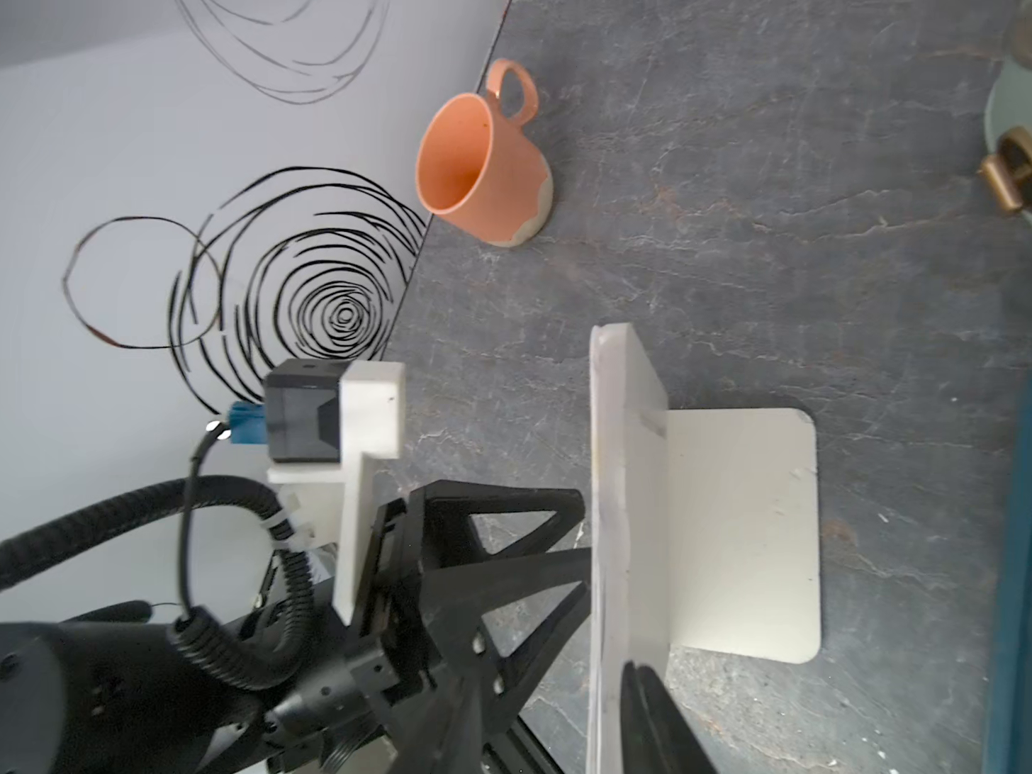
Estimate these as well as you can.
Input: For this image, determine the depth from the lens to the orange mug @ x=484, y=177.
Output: 362 millimetres.
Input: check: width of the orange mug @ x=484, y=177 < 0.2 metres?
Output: Yes.
